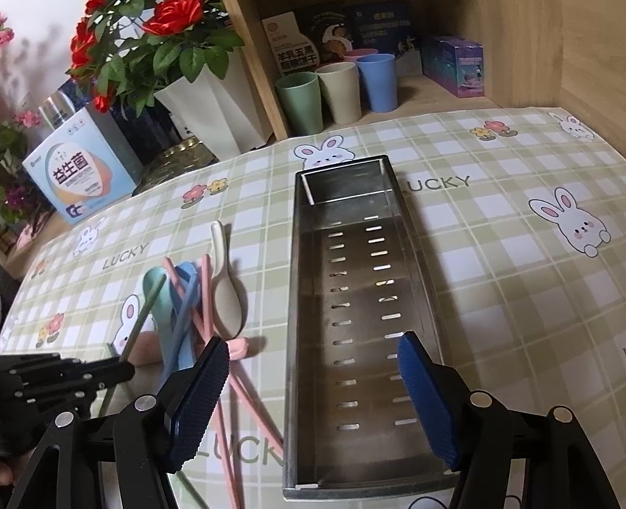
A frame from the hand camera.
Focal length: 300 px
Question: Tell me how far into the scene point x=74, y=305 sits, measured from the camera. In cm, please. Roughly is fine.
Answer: 34 cm.

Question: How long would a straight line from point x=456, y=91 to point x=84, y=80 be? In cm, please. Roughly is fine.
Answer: 72 cm.

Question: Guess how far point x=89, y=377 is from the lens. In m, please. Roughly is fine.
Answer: 0.17 m.

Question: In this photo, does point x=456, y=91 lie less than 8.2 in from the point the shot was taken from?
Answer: No.

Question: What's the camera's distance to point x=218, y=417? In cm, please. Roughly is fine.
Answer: 19 cm.

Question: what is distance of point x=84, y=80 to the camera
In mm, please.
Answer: 372 mm.

